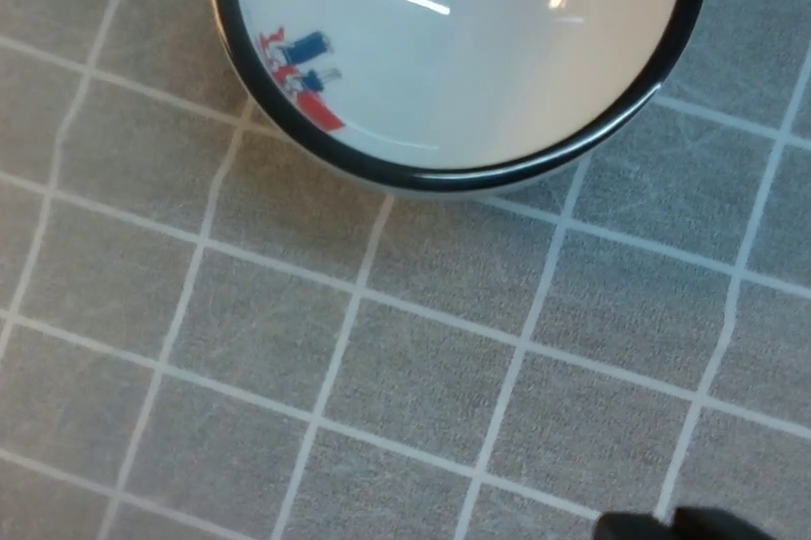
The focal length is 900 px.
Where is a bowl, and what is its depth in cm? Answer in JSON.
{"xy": [446, 79], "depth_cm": 23.3}
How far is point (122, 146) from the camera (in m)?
0.27
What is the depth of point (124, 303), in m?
0.27
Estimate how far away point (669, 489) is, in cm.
24.7
